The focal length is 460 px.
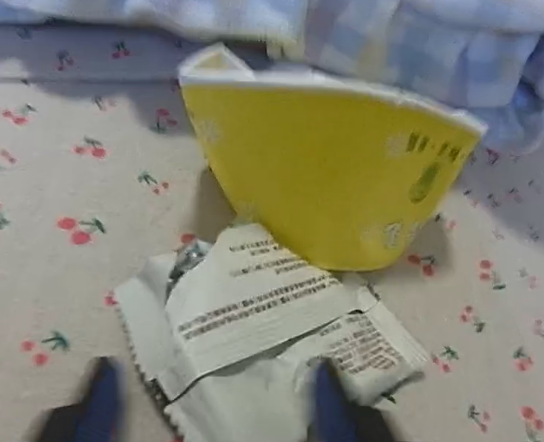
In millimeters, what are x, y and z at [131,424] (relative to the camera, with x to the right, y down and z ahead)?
(-40, 59, 118)

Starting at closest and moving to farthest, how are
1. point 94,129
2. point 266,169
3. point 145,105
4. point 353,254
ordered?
point 266,169 < point 353,254 < point 94,129 < point 145,105

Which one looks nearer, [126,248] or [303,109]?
[303,109]

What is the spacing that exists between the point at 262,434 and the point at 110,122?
0.502 ft

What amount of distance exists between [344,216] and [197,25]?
10.3cm

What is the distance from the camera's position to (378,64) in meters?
0.22

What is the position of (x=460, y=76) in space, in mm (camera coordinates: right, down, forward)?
(105, -80, 227)

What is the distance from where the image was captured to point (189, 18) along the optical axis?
0.591 feet

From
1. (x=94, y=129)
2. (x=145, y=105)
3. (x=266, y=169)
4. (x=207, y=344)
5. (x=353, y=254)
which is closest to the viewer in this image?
(x=207, y=344)

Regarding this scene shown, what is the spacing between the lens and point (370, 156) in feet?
0.47

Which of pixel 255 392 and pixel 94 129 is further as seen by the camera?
pixel 94 129

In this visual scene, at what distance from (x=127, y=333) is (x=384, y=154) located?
0.329 feet

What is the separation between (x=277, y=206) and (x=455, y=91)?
0.474 feet

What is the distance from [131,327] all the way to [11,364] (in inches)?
1.57

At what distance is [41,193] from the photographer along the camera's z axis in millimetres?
160

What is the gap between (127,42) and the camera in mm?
224

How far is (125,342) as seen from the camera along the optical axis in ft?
0.44

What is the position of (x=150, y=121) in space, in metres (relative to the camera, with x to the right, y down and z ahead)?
(-0.057, -0.048, 0.208)

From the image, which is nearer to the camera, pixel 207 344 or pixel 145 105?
pixel 207 344

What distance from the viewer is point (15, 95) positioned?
7.56 inches

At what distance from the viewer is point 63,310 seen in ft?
0.44

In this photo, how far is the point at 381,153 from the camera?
5.64 inches

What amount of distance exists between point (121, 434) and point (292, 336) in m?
0.06
